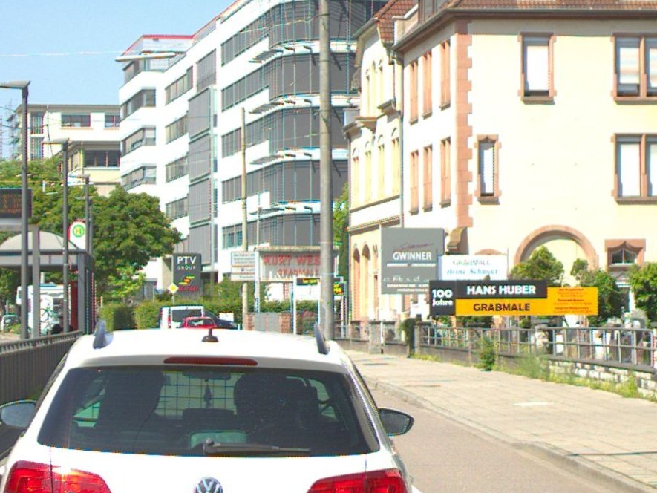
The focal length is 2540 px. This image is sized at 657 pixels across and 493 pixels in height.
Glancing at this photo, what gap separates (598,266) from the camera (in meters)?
74.8

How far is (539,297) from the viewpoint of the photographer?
2838 inches

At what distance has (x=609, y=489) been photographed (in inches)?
916

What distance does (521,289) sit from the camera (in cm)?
7220

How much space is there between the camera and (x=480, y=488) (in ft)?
74.5

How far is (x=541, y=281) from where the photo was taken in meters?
74.3
